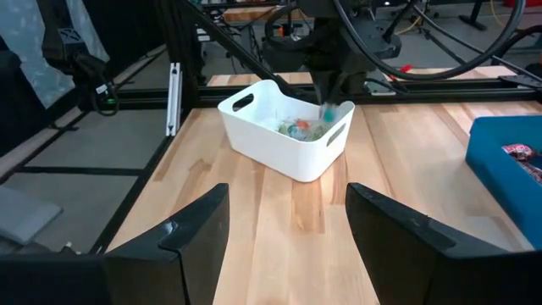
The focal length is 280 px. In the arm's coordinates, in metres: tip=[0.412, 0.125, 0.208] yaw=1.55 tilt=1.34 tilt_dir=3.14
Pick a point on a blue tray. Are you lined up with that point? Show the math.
Blue tray: at (483, 159)
Where the gripper would land, going straight down: below the picture
Offset right in the picture ≈ 0.272 m
Offset up in the picture ≈ 0.229 m
Picture right, in the arm's axes = (cos(yaw), sin(yaw)) = (cos(1.55), sin(1.55)) = (0.021, 1.000)
Picture up, in the arm's axes = (-sin(yaw), cos(yaw)) = (-1.000, 0.021)
Move = offset right × picture right + offset up × picture up = 0.272 × (0.021, 1.000) + 0.229 × (-1.000, 0.021) = (-0.223, 0.277) m
Goal = tip + move = (0.412, 0.125) + (-0.223, 0.277) = (0.189, 0.402) m
Length of the move = √((-0.223)² + 0.277²) = 0.356 m
Lined up (within 0.02 m)? 0.356 ≥ 0.02, so no
